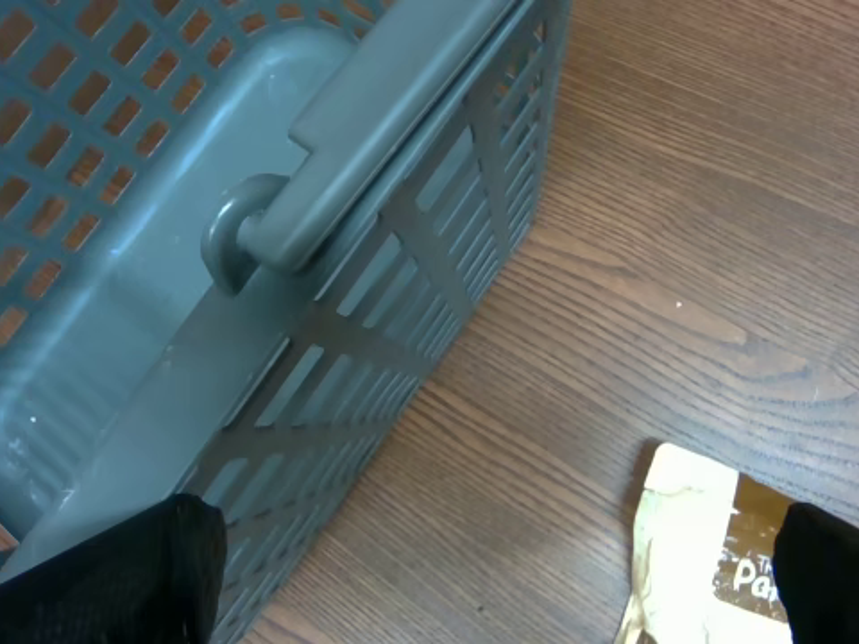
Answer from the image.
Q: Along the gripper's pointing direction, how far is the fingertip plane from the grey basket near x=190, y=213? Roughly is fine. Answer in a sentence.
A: To be level with the grey basket, the gripper must still advance 307 millimetres.
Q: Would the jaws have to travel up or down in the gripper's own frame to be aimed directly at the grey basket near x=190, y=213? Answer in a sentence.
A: For pointing at the grey basket near x=190, y=213, the required vertical shift in gripper coordinates is down.
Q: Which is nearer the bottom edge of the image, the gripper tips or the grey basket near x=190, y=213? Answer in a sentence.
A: The gripper tips are closer to the bottom edge than the grey basket near x=190, y=213.
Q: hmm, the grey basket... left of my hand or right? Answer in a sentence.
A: Aligning the TCP with the grey basket requires a shift to the left.
